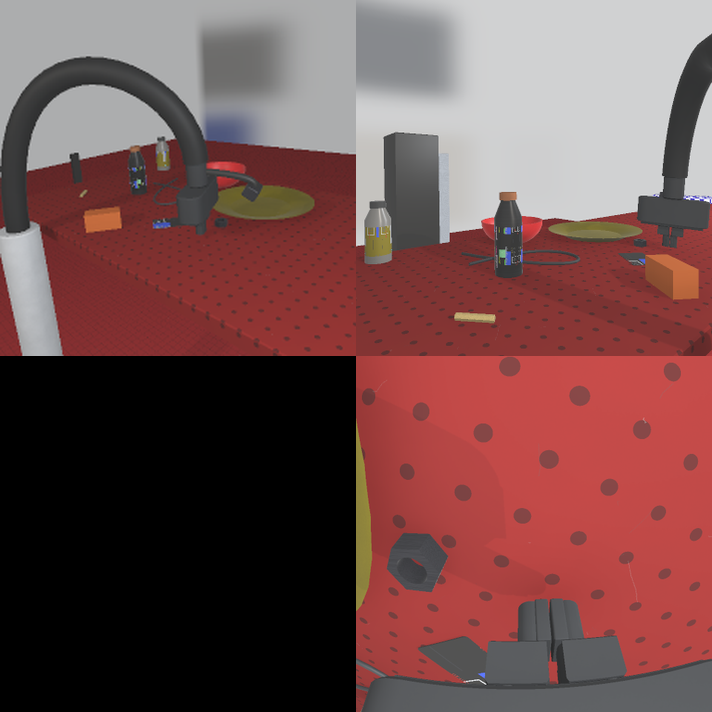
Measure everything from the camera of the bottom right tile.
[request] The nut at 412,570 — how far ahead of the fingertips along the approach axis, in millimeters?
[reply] 10 millimeters
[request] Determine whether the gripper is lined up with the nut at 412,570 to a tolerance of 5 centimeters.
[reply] nope
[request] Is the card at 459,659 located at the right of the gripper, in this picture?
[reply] nope
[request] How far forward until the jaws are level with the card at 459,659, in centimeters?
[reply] 1.4 centimeters
